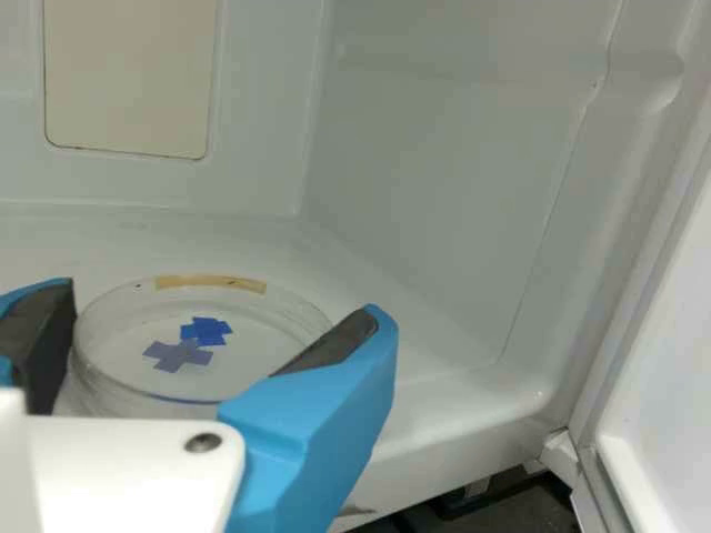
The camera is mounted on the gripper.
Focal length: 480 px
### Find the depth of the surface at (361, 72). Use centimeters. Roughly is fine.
In this image, the depth of the surface at (361, 72) is roughly 33 cm.

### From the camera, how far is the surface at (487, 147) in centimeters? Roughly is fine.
The surface at (487, 147) sits 25 cm from the camera.

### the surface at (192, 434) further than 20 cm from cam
no

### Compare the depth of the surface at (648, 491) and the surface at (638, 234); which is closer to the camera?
Depth-wise, of the surface at (648, 491) and the surface at (638, 234), the nearer is the surface at (648, 491).

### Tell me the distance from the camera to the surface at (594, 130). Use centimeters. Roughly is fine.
The distance from the camera to the surface at (594, 130) is 20 cm.

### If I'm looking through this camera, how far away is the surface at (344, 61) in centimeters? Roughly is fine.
The surface at (344, 61) is at a depth of 35 cm.

